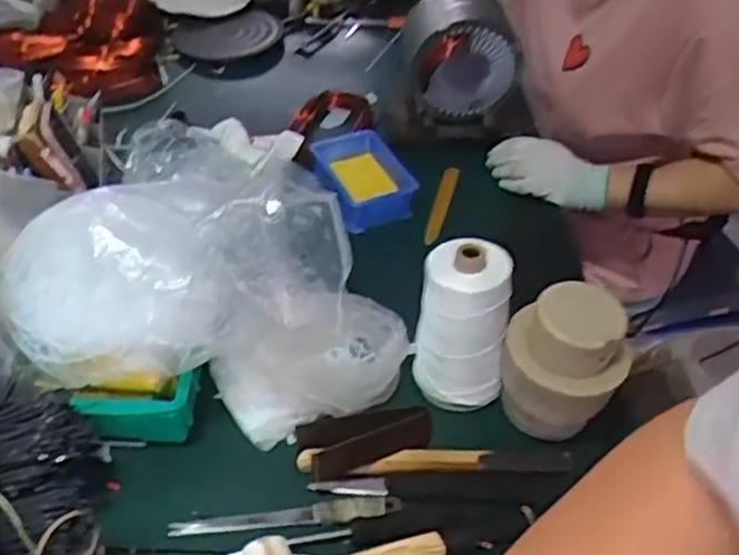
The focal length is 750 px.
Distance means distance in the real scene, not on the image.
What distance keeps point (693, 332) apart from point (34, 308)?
112.4 centimetres

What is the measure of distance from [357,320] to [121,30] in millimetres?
818

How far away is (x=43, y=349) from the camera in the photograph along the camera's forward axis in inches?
26.75

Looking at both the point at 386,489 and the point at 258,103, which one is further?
the point at 258,103

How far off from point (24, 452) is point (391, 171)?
0.630 m

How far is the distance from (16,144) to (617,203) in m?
0.825

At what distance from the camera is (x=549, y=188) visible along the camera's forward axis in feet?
3.486

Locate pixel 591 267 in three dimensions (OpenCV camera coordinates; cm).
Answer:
(35.3, -1.5, 120.8)

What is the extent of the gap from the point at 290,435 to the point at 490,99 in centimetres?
61.7

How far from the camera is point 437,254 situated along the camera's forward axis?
0.719 meters

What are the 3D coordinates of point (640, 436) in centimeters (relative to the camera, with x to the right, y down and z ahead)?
(15.2, 8.9, 42.9)

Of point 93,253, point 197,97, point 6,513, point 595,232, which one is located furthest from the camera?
point 197,97

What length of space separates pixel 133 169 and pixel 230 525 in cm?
45.5

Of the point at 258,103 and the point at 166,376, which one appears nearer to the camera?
the point at 166,376

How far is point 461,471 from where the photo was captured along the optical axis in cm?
72.6

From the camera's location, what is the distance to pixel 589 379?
701mm

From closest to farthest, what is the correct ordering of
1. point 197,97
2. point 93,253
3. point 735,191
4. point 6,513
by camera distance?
1. point 6,513
2. point 93,253
3. point 735,191
4. point 197,97

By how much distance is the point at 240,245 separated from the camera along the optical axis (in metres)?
0.606

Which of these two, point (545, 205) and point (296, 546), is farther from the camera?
point (545, 205)

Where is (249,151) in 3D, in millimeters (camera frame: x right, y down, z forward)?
(-170, -179, 1053)

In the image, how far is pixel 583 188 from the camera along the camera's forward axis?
3.537 ft

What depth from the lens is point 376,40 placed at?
1484 millimetres

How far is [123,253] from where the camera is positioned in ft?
2.127
